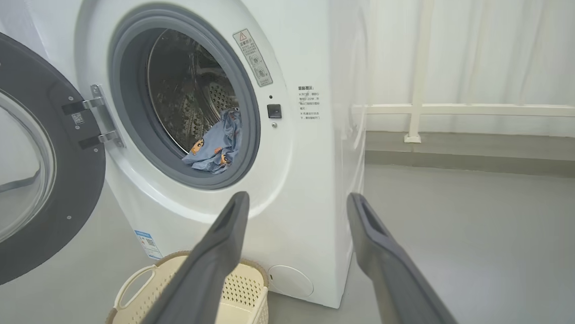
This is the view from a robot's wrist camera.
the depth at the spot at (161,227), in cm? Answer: 64.6 centimeters
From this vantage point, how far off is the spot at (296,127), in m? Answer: 0.379 meters
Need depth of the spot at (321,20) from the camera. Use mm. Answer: 309 millimeters
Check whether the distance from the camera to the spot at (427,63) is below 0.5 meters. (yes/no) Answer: no
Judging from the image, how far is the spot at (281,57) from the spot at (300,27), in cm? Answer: 4.3 centimeters
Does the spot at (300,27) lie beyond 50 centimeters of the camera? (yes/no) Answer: no
